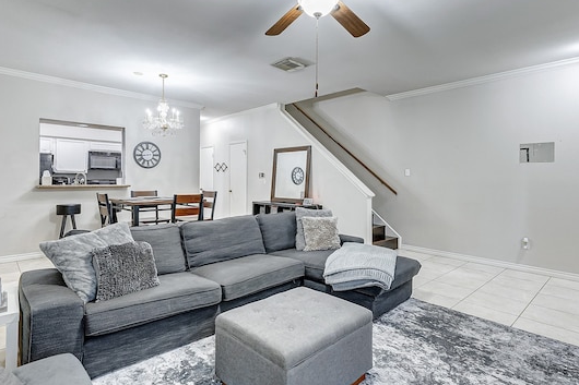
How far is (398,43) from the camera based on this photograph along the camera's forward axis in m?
3.44

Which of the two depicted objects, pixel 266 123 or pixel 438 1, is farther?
pixel 266 123

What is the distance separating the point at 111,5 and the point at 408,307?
377cm

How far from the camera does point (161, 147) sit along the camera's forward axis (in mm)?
6006

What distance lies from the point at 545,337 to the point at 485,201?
8.05 ft

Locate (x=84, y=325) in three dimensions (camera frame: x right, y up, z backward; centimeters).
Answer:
(-119, -77, -189)

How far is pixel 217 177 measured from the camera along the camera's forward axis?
8320 millimetres

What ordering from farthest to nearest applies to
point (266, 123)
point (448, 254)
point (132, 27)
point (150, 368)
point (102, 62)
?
point (266, 123) → point (448, 254) → point (102, 62) → point (132, 27) → point (150, 368)

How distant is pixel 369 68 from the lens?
427cm

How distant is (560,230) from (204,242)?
4298 millimetres

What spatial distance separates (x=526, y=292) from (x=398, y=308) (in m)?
1.63

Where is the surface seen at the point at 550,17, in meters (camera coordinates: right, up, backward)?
(2.33, 1.57, -2.91)

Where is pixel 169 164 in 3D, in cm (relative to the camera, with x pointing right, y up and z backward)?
(-228, 55, -613)

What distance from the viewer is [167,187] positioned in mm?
6124

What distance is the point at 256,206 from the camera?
682 cm

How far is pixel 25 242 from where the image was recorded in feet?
15.2

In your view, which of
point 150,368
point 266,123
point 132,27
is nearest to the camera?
point 150,368

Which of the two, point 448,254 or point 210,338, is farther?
point 448,254

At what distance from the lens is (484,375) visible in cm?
208

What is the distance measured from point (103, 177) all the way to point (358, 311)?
6.72 m

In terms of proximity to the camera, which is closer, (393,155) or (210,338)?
(210,338)

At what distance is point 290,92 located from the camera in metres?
5.60

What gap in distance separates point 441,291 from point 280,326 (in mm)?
2517
